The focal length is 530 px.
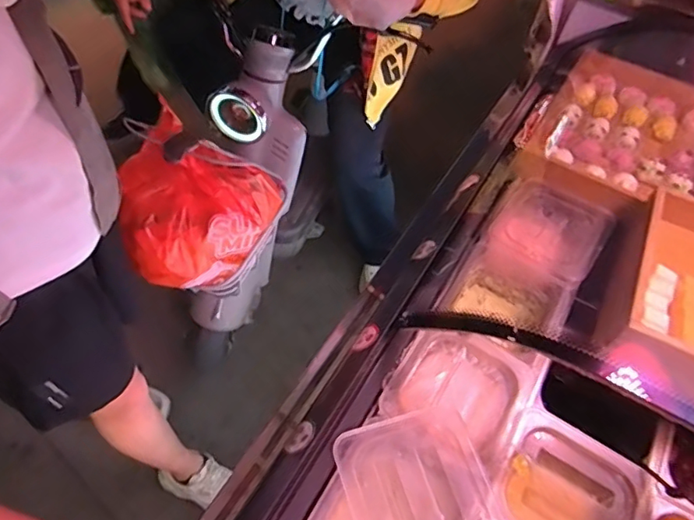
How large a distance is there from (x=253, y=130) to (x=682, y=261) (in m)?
0.830

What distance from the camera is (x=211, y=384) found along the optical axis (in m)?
1.659

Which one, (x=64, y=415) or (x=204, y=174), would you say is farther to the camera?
(x=204, y=174)

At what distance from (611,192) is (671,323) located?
0.992 ft

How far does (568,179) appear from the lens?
0.941 metres

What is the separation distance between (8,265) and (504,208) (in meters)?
0.767

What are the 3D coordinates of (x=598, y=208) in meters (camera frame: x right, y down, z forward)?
(0.421, -0.087, 0.911)

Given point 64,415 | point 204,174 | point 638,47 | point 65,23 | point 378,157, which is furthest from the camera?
point 65,23

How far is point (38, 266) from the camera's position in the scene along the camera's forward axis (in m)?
0.699

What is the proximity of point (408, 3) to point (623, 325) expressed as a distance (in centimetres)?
65.0

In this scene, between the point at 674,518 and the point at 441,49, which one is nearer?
the point at 674,518

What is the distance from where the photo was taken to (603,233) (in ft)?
2.889

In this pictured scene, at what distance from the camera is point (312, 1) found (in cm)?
123.0

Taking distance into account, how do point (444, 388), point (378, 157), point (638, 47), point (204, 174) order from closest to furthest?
1. point (444, 388)
2. point (204, 174)
3. point (638, 47)
4. point (378, 157)

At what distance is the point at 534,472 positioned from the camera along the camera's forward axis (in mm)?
668

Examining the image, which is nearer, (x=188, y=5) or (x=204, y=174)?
(x=204, y=174)

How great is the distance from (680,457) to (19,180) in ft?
3.011

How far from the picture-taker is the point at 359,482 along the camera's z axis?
619 millimetres

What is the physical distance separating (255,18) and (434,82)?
3.374 ft

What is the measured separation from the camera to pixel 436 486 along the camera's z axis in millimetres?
636

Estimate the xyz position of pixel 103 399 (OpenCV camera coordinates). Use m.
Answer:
(-0.435, 0.250, 0.921)

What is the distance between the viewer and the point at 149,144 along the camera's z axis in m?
1.038

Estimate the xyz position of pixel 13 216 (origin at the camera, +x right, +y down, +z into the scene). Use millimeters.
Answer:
(-418, -54, 642)
